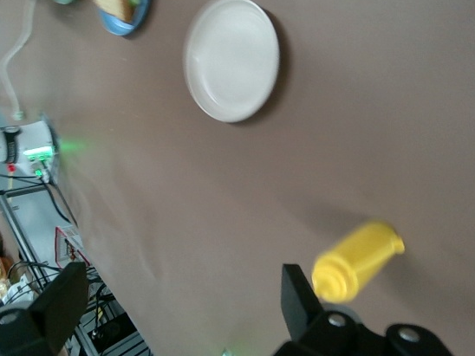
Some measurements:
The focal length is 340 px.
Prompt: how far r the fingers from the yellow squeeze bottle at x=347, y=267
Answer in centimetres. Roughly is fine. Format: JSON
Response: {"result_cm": 23}

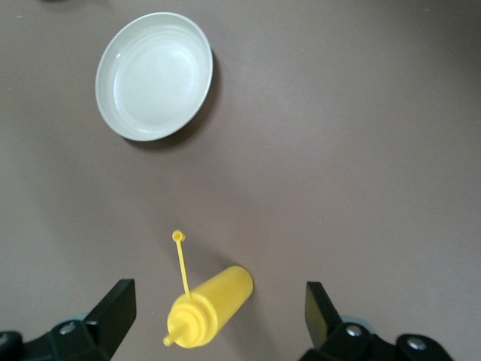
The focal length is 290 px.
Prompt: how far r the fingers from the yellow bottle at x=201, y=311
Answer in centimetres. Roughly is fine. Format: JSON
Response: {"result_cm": 11}

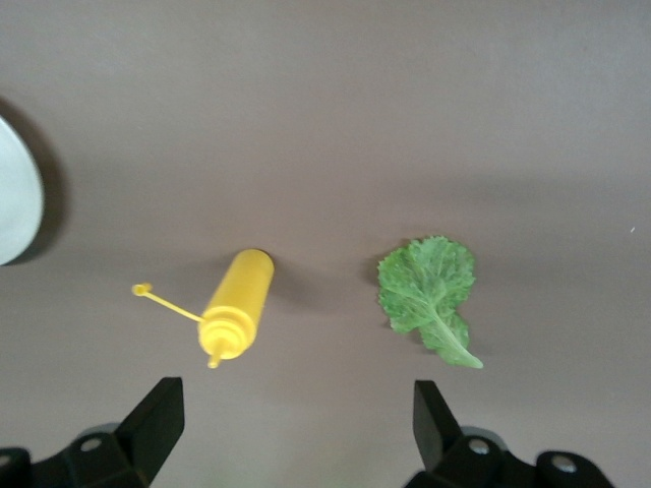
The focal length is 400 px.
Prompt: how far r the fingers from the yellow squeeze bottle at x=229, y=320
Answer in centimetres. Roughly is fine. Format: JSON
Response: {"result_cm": 17}

